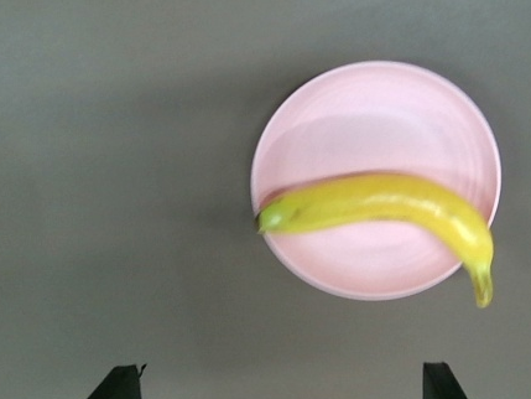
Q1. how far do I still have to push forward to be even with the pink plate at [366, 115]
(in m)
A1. 0.23 m

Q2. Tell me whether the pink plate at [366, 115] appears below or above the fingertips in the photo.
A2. above

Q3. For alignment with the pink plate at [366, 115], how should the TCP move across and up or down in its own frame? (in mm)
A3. 56 mm to the right; 99 mm up

